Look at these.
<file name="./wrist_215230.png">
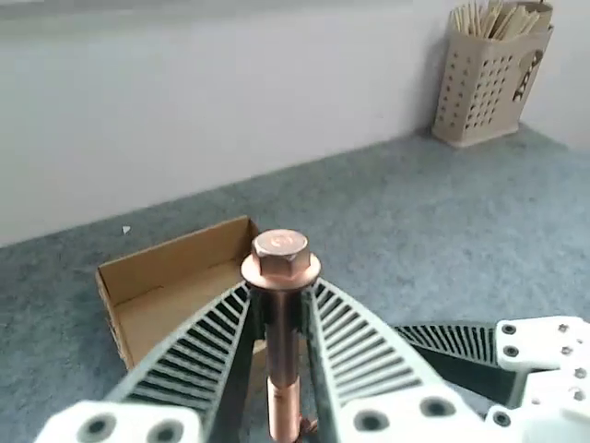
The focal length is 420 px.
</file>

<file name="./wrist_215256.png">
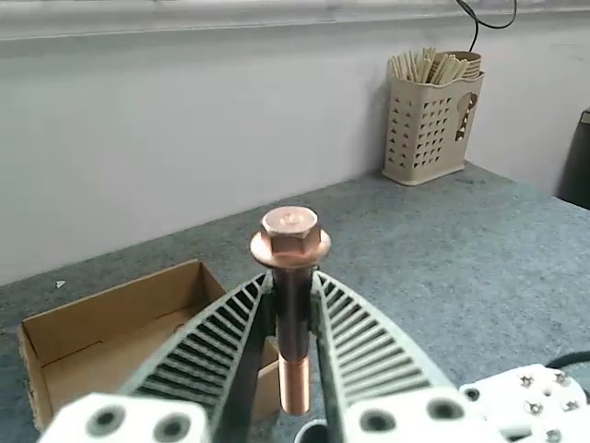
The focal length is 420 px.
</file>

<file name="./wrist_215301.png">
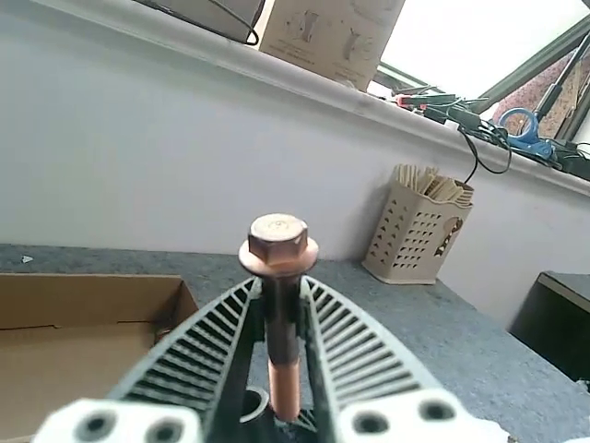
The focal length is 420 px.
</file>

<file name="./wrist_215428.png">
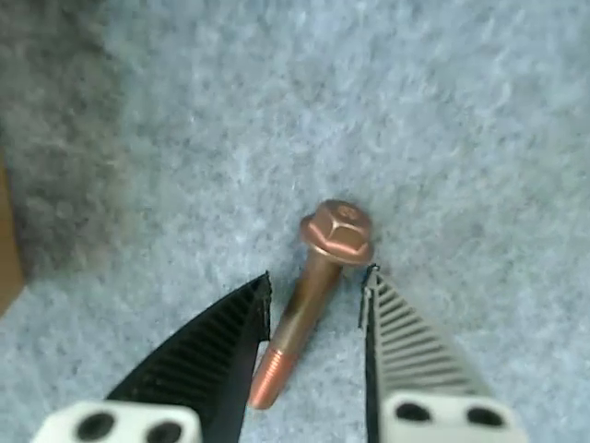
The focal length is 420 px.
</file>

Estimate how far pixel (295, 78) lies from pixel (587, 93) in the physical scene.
My estimate is 3 in.
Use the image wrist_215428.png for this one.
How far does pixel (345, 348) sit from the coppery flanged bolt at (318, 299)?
Approximately 1 in.
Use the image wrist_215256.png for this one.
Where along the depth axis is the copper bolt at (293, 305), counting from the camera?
About 5 in from the camera.
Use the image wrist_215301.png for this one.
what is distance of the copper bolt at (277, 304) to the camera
About 5 in from the camera.
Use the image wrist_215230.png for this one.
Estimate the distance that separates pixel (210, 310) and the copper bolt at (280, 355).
Close to 1 in.
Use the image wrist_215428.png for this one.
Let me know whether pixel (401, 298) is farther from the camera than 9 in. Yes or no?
No.
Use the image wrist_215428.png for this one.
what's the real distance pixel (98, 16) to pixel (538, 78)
approx 4 in
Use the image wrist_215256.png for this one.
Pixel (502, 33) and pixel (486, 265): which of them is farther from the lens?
Pixel (502, 33) sits farther back.
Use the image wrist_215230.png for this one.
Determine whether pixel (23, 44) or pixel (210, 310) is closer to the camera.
Pixel (210, 310) sits closer.
